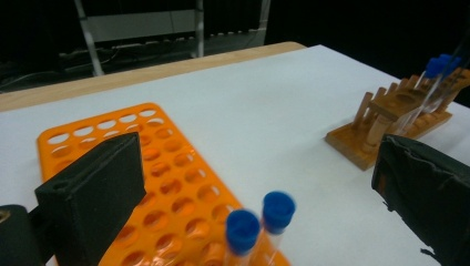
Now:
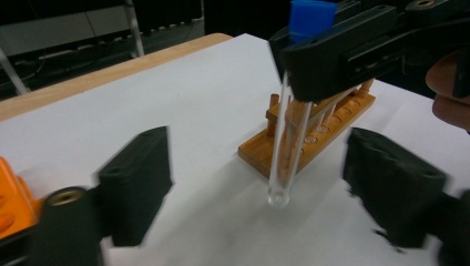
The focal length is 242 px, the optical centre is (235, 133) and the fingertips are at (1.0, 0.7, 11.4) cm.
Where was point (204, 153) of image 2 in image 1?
[295, 134]
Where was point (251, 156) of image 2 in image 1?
[338, 142]
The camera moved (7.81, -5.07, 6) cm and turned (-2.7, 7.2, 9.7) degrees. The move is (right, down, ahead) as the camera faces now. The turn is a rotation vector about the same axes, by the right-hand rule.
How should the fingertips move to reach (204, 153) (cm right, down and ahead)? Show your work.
Same point in image 1: (295, 134)
Lens distortion: small
With the camera's turn undone = (295, 134) rotated by (2.7, -7.2, -9.7) degrees = (262, 115)
Disparity in x = 262 - 204 = 58 px
Pixels from centre = 262 - 235 = 27 px
Depth = (focal length · move right - pixels from centre · move ahead) / disparity = (242 · 7.81 - 27 · 6) / 58 = (1890.02 - 162) / 58 = 1728.02 / 58 = 29.8 cm
Right of the camera = (x - centre x) · depth / focal length = (204 - 235) · 29.8 / 242 = -3.8 cm
Down from the camera = (y - centre y) · depth / focal length = (153 - 133) · 29.8 / 242 = 2.5 cm
Offset = (right, down, depth) - fingertips = (-3.8, 2.5, 29.8) - (1.0, 0.7, 11.4) = (-4.8, 1.8, 18.4) cm
Is that point where the fingertips would close? no
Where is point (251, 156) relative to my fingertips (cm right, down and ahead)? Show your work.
Same point in image 1: (338, 142)
Lens distortion: small
With the camera's turn undone = (338, 142) rotated by (2.7, -7.2, -9.7) degrees = (303, 116)
Disparity in x = 303 - 251 = 52 px
Pixels from centre = 303 - 235 = 68 px
Depth = (focal length · move right - pixels from centre · move ahead) / disparity = (242 · 7.81 - 68 · 6) / 52 = (1890.02 - 408) / 52 = 1482.02 / 52 = 28.5 cm
Right of the camera = (x - centre x) · depth / focal length = (251 - 235) · 28.5 / 242 = 1.9 cm
Down from the camera = (y - centre y) · depth / focal length = (156 - 133) · 28.5 / 242 = 2.7 cm
Offset = (right, down, depth) - fingertips = (1.9, 2.7, 28.5) - (1.0, 0.7, 11.4) = (0.9, 2.0, 17.1) cm
Is that point where the fingertips would close? no
